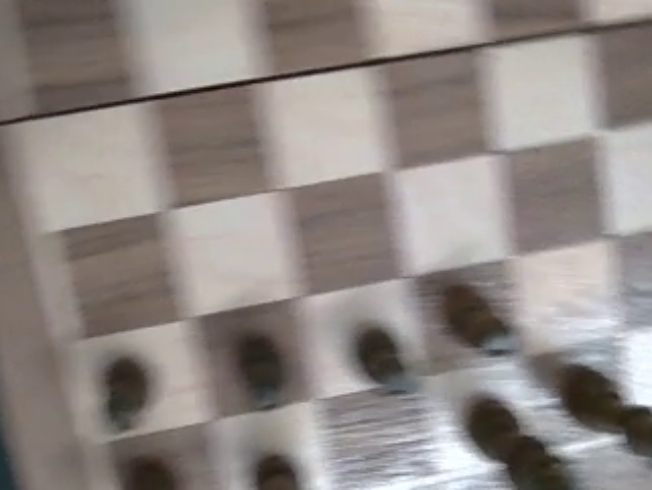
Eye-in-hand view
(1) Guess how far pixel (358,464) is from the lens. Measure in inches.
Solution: 8.9in or so.
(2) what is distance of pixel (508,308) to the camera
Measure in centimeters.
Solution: Somewhere near 22.9cm.
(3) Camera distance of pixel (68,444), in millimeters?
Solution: Around 215mm.
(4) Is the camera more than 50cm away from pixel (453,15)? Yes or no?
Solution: no
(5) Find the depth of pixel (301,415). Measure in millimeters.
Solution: The depth is 223mm.
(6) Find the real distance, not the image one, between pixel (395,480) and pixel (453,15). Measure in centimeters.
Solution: About 13.1cm, straight-line.
